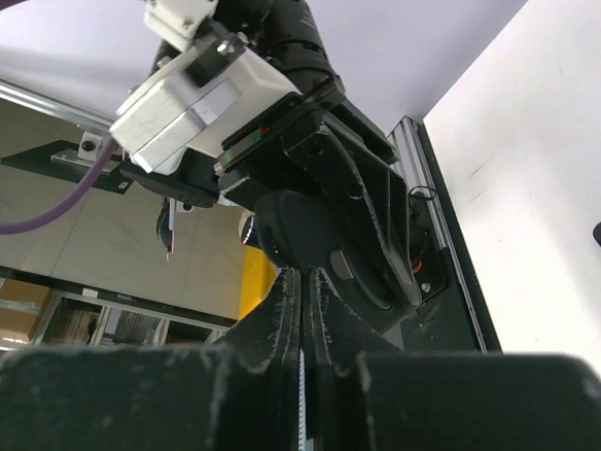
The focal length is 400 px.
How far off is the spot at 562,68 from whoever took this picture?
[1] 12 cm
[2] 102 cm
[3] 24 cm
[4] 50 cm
[4] 50 cm
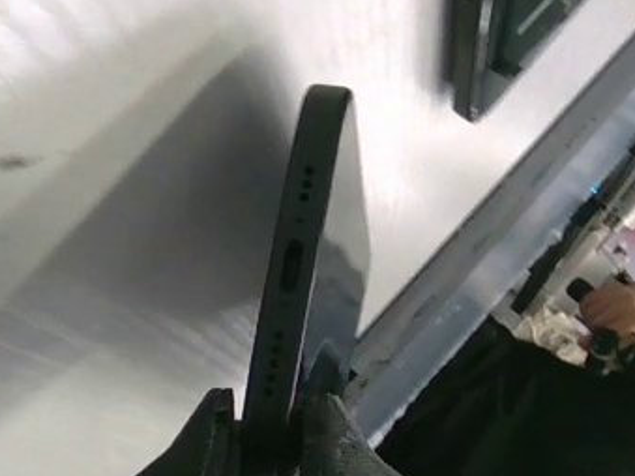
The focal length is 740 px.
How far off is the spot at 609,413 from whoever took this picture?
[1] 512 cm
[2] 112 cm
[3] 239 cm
[2] 112 cm
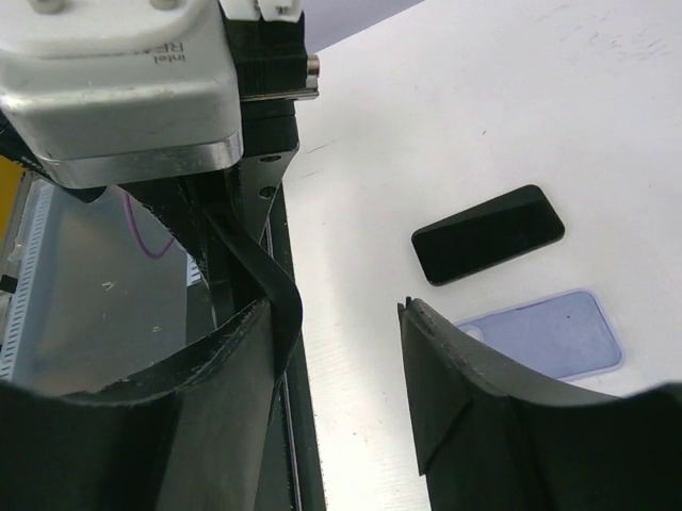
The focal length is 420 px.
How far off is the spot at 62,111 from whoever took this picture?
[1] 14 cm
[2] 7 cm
[2] 7 cm
